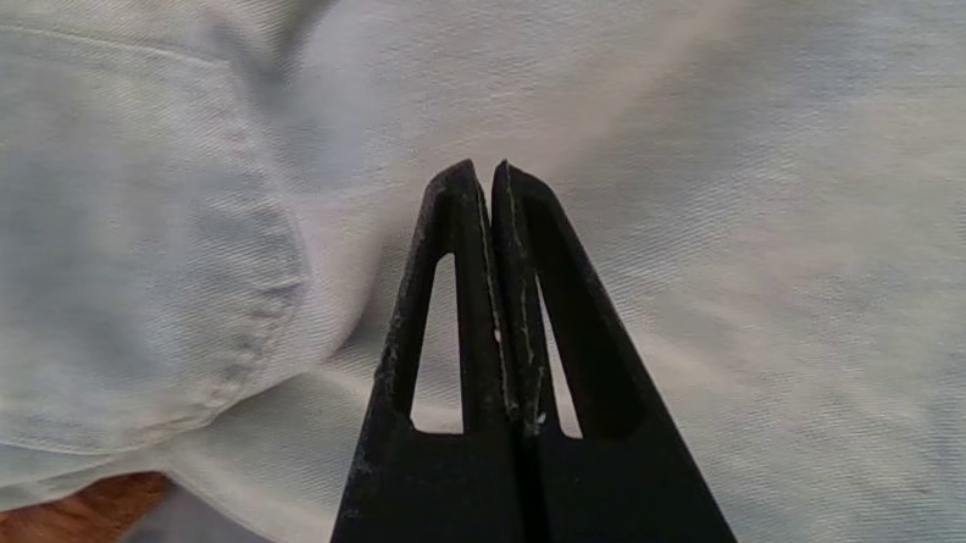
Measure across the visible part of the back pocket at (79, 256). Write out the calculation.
Actual size ≈ 12.4 cm
Endpoints: (54, 449), (108, 41)
Size in the image = sqrt((108 - 54)^2 + (449 - 41)^2) = 412 px
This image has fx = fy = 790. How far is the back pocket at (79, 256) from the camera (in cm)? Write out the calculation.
Depth = focal length * actual size / size in the image = 790 * 12.4 / 412 = 23.8 cm
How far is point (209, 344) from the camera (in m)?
0.224
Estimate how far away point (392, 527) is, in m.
0.072
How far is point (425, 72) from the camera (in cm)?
19.9
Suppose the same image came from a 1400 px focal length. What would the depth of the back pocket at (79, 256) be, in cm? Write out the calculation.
Depth = focal length * actual size / size in the image = 1400 * 12.4 / 412 = 42.1 cm
